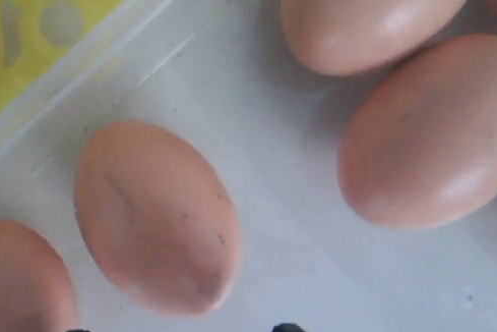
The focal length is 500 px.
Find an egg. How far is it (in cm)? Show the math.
Pixel: (154, 229)
Edge pixels: (104, 127), (209, 310)
Apparent size = sqrt((209 - 104)**2 + (310 - 127)**2) = 211 px
True size ~ 5.9 cm
Depth = focal length * true size / apparent size = 500 * 5.9 / 211 = 14.0 cm
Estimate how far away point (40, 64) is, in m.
0.159
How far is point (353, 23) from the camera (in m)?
0.125
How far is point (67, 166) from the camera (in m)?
0.165
